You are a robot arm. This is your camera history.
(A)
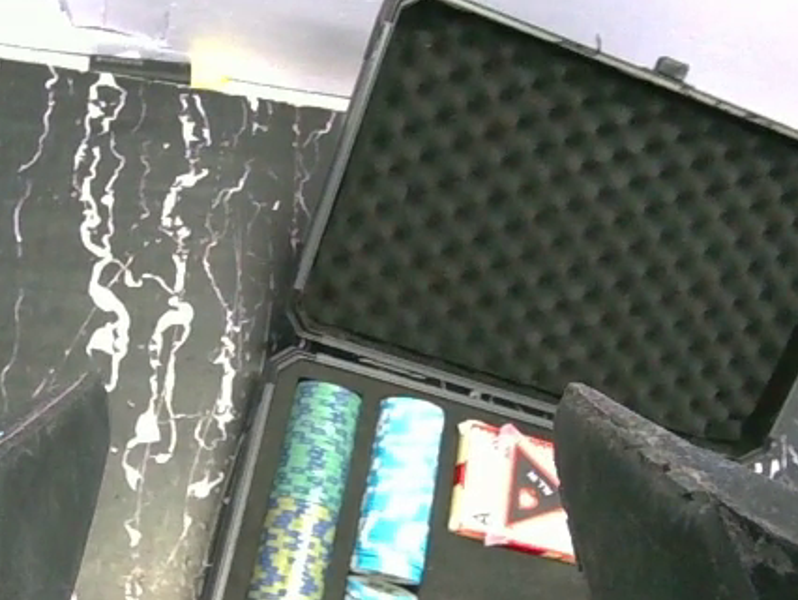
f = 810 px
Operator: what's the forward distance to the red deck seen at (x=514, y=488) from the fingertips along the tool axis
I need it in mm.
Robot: That'd be 133 millimetres.
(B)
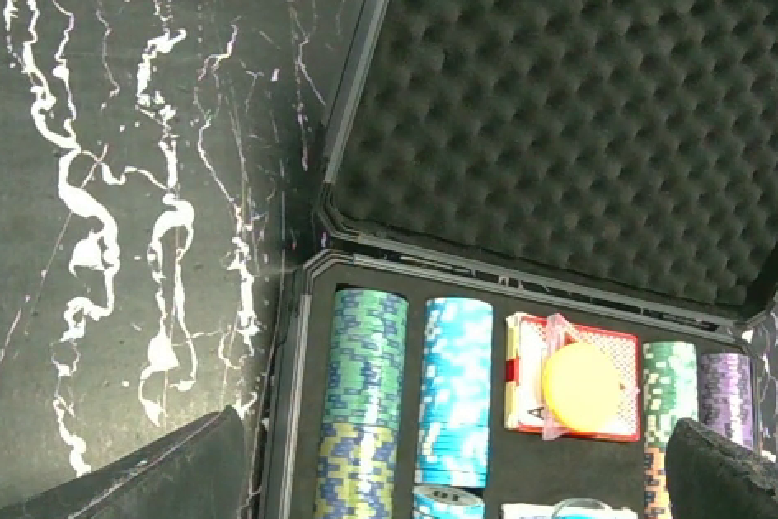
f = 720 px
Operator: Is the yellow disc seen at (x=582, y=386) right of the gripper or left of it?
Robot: Right for the yellow disc seen at (x=582, y=386).
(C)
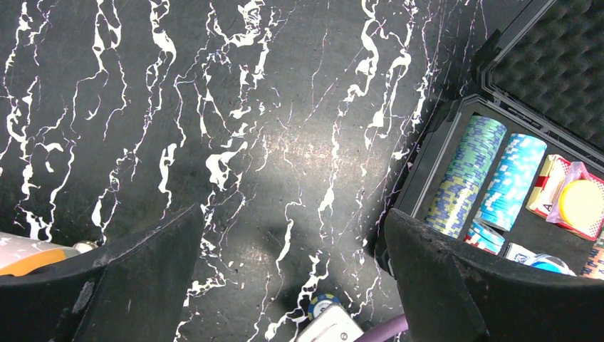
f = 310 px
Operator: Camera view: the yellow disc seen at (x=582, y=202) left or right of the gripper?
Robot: Right!
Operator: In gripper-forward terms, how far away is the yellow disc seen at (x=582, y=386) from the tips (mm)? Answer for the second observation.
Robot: That'd be 153 millimetres.
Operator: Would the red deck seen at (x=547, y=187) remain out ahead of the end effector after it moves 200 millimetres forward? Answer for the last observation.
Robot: nope
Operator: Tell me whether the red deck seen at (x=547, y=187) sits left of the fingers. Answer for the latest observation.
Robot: nope
